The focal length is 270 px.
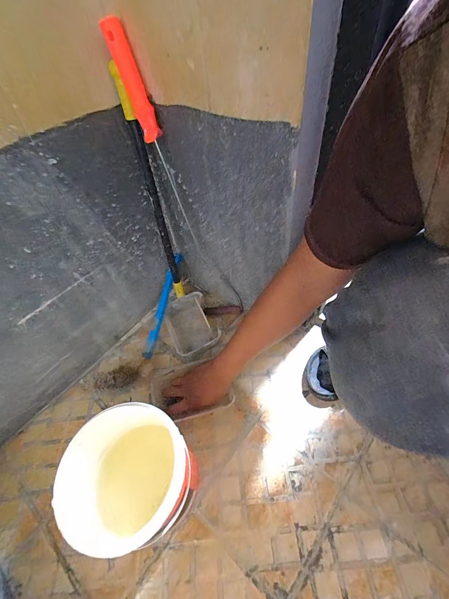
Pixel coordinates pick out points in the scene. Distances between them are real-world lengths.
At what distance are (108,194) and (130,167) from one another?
0.236 feet

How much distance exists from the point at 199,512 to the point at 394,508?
1.114ft

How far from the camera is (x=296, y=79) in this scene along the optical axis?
1.005 ft

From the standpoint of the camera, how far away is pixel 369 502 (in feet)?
1.583

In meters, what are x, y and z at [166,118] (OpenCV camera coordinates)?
(-0.099, -0.309, 0.469)

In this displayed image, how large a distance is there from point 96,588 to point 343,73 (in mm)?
816

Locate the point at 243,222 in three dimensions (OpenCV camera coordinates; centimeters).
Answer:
(3.7, -14.5, 51.7)

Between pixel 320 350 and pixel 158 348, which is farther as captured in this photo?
pixel 158 348

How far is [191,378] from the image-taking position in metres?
0.594

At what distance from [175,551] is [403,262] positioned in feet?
1.850

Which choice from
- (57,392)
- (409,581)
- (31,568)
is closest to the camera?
(409,581)

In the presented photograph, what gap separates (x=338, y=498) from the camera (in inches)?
19.36

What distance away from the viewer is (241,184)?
0.464 m

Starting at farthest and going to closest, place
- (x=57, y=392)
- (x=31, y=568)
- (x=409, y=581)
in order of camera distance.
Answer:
1. (x=57, y=392)
2. (x=31, y=568)
3. (x=409, y=581)

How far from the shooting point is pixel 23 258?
47.5 centimetres

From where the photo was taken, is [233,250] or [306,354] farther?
[306,354]

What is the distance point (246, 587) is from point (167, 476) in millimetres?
202

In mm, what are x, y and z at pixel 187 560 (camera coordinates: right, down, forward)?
(-62, 435, 456)

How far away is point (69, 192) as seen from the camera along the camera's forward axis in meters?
0.490

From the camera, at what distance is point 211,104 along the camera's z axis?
39.6cm

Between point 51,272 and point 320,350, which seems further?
point 320,350

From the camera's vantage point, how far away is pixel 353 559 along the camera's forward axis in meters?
0.441

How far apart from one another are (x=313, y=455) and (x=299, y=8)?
65.4cm
